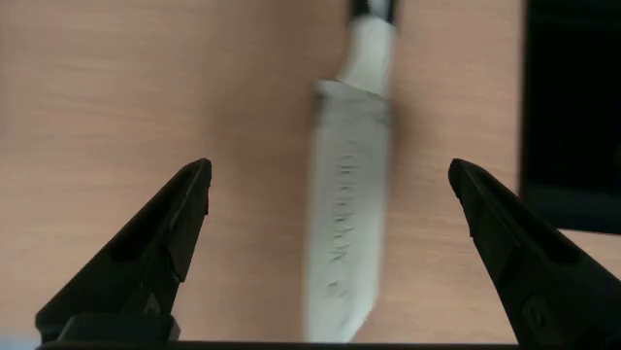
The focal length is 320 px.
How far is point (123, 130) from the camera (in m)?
0.210
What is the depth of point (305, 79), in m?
0.219
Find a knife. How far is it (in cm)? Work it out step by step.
Location: (347, 228)
Opposite edges: (308, 175), (387, 181)
Size in pixels = sqrt((387 - 308)^2 + (181 - 175)^2) = 79 px
True size ≈ 5.2 cm
Depth = focal length * true size / size in pixels = 320 * 5.2 / 79 = 21.1 cm
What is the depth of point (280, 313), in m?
0.196
